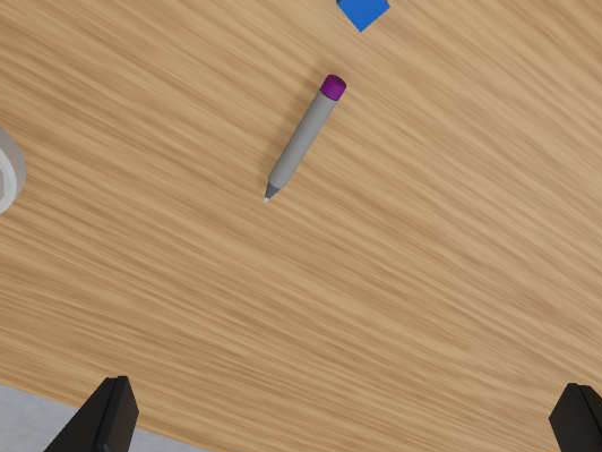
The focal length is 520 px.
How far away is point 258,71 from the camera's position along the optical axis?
13.35 inches

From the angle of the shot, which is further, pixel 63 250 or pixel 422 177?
pixel 63 250

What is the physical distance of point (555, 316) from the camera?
0.496 metres

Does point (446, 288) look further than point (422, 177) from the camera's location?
Yes

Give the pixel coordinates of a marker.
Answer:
[304,134]

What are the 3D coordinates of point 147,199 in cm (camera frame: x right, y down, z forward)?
(-11.8, -2.0, 40.3)

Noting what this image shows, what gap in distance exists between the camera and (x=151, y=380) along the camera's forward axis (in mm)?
549

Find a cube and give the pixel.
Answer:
[361,0]

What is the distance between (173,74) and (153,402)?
38.3cm

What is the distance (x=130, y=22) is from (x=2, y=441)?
2.473 m

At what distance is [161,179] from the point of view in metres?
0.391

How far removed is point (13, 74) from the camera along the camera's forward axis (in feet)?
1.107

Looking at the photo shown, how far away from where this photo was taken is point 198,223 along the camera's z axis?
1.374 ft

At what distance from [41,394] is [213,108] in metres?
0.397

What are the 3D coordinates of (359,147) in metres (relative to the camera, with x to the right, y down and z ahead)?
(0.042, -0.056, 0.377)

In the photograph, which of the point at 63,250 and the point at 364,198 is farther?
the point at 63,250

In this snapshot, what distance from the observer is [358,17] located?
297 mm

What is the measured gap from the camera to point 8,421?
2.151m

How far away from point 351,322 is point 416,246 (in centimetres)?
10.6
